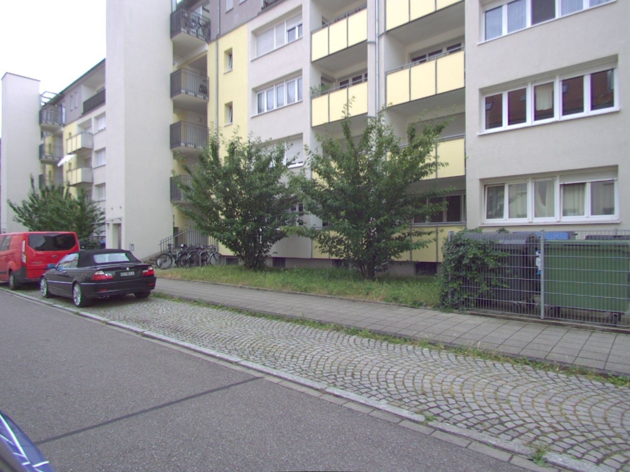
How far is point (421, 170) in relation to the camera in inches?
438

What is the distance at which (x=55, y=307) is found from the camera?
971cm

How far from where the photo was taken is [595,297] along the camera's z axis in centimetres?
616

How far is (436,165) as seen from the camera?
11068mm

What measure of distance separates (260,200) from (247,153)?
6.98 ft

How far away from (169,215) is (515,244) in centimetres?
1850

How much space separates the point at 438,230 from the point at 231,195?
23.9 feet

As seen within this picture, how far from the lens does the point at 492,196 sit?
40.6 ft

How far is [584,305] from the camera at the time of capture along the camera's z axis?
624cm

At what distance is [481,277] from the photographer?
23.5 feet

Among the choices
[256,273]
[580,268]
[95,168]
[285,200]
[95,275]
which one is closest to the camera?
[580,268]

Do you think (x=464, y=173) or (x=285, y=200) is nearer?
(x=464, y=173)

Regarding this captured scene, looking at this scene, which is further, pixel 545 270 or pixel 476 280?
pixel 476 280

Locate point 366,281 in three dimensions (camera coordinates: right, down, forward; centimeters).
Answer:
(147, 126, 1111)

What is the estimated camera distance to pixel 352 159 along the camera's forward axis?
1003 centimetres

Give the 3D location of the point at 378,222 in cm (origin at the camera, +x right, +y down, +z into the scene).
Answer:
(159, -34, 981)

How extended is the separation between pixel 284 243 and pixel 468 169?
28.4ft

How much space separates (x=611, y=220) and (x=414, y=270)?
582 centimetres

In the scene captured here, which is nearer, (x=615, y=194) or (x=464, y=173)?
(x=615, y=194)

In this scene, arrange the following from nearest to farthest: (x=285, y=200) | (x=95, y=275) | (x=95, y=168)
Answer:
(x=95, y=275), (x=285, y=200), (x=95, y=168)

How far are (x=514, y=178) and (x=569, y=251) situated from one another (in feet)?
19.7

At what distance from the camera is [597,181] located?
10.4 metres

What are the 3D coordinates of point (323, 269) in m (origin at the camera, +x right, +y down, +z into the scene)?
(0.30, 1.16, 14.15)
